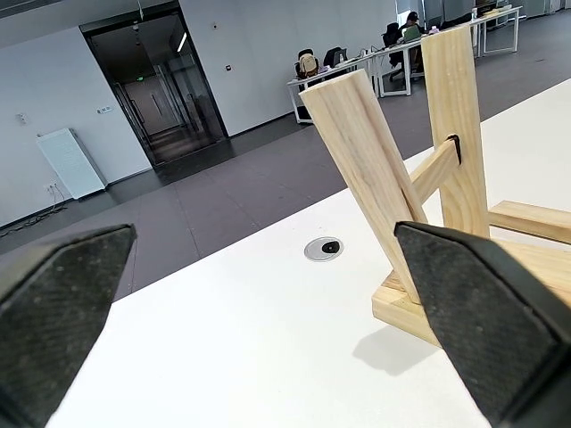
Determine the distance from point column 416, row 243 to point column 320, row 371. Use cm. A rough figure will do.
22
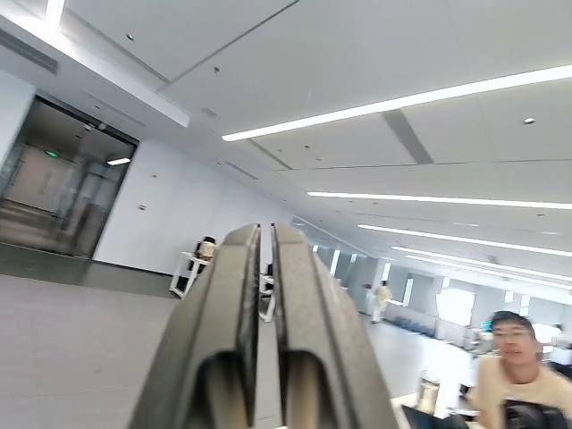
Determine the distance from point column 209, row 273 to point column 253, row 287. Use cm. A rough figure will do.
1
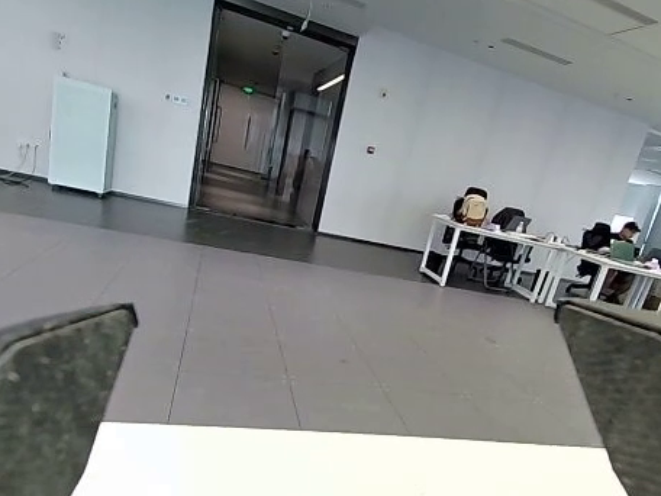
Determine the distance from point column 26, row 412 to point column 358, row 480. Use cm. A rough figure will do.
43
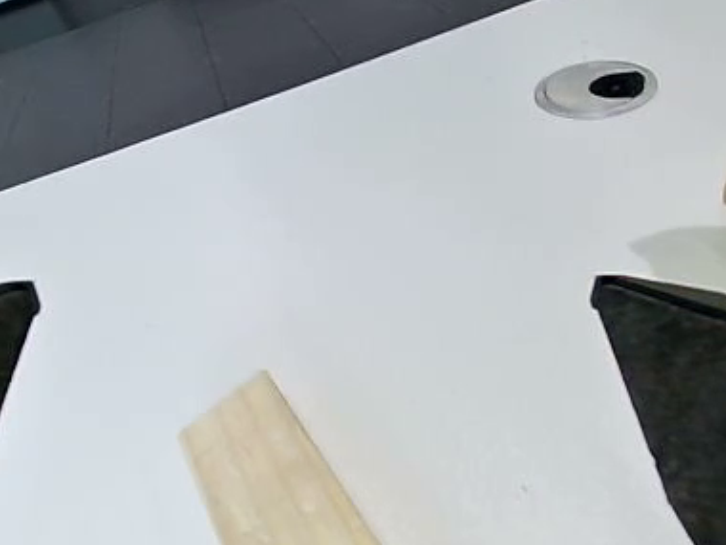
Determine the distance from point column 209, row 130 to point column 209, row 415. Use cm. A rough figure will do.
28
